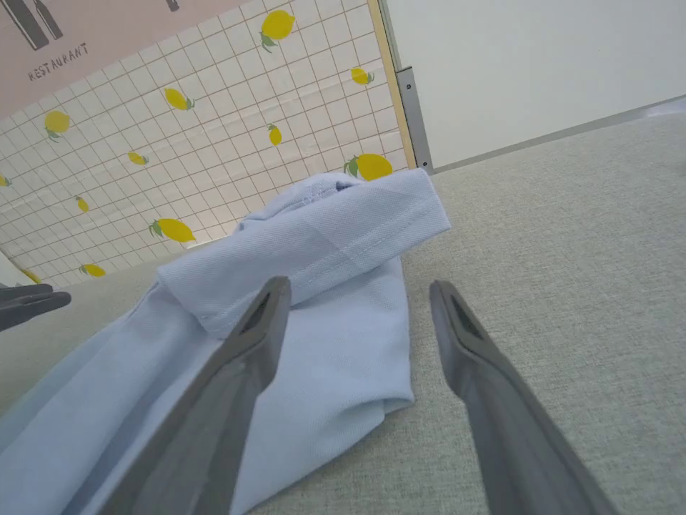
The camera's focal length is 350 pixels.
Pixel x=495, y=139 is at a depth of 100.6 centimeters.
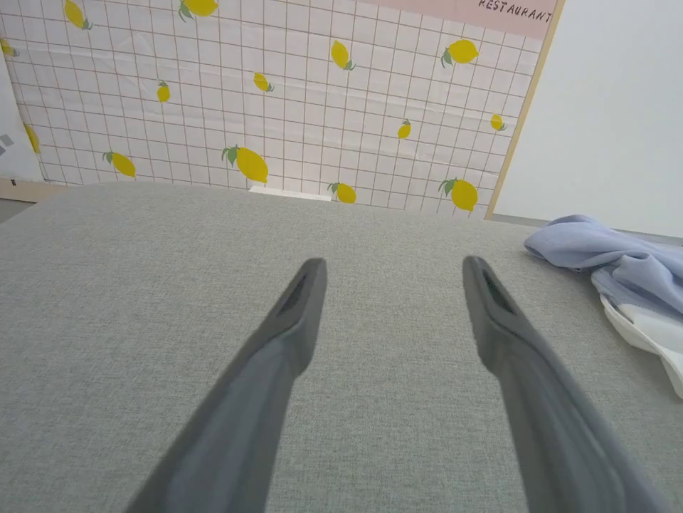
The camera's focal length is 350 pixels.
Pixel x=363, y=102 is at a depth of 85.7 centimeters.
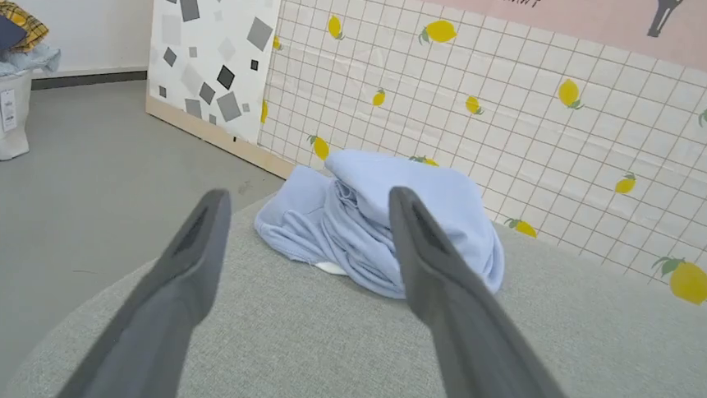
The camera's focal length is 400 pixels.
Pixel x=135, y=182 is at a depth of 112.7 centimeters.
